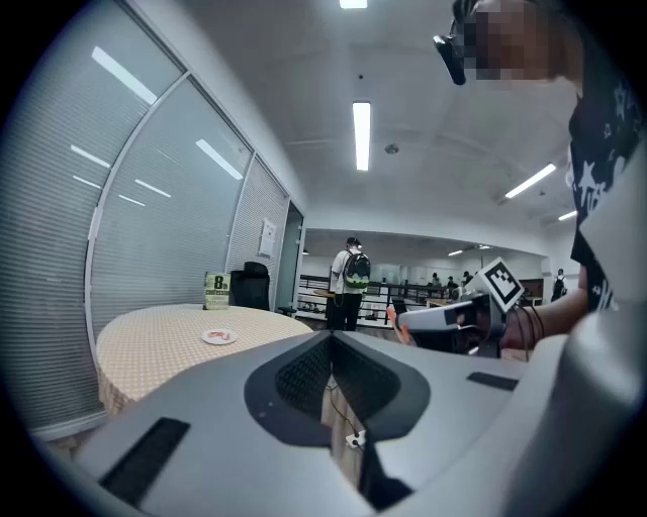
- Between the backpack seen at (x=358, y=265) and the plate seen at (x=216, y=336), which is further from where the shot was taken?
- the backpack
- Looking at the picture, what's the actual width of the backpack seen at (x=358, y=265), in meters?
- 0.335 meters
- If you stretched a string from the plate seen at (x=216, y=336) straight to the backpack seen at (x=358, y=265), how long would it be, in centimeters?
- 166.6 centimeters
